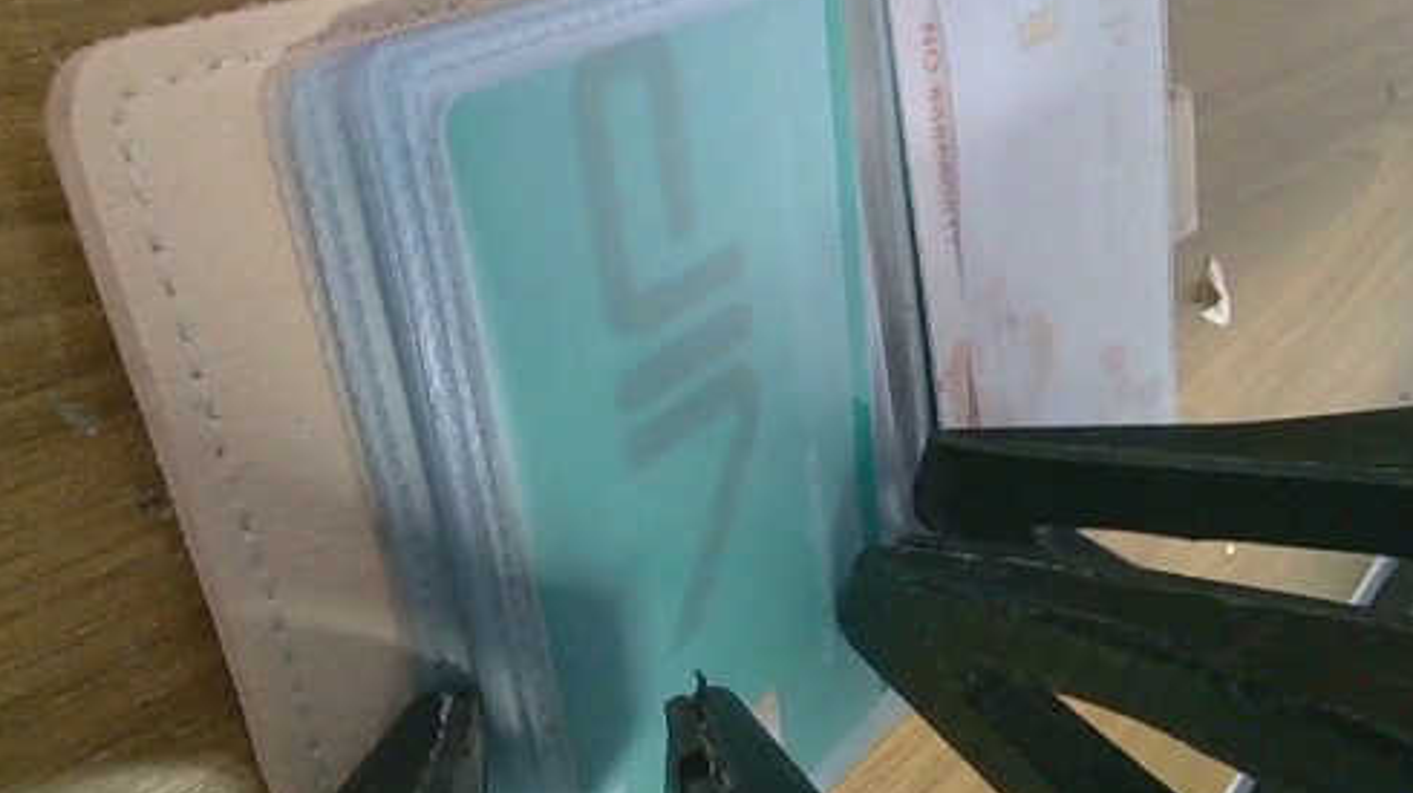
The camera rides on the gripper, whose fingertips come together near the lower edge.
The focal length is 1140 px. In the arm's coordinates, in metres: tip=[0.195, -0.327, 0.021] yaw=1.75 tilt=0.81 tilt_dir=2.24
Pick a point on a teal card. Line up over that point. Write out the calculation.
Teal card: pixel (656, 188)
Going straight down, the gripper lands at: (549, 752)
Offset right in the picture ~ 0.010 m
Offset up in the picture ~ 0.048 m
Picture right, in the arm's axes = (cos(yaw), sin(yaw)) = (cos(1.75), sin(1.75)) = (-0.178, 0.984)
Picture up, in the arm's axes = (-sin(yaw), cos(yaw)) = (-0.984, -0.178)
Move = offset right * picture right + offset up * picture up = 0.010 * (-0.178, 0.984) + 0.048 * (-0.984, -0.178) = (-0.049, 0.001) m
Goal = tip + move = (0.195, -0.327) + (-0.049, 0.001) = (0.146, -0.326) m
Distance to move = sqrt((-0.049)**2 + 0.001**2) = 0.049 m
Lined up before the move (within 0.02 m)? 0.049 >= 0.02, so no
